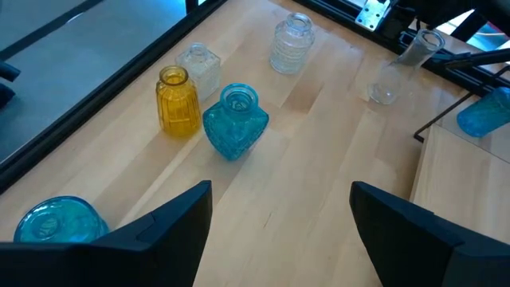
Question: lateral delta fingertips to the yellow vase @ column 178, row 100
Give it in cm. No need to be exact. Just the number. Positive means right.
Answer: -12

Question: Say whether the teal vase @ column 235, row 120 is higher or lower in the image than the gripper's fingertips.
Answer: higher

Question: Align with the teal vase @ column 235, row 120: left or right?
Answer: left

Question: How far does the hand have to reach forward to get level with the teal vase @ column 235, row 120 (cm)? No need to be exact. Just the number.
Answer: 22

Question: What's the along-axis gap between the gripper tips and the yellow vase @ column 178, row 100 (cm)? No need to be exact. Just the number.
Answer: 25

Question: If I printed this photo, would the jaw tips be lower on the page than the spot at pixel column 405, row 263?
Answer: no

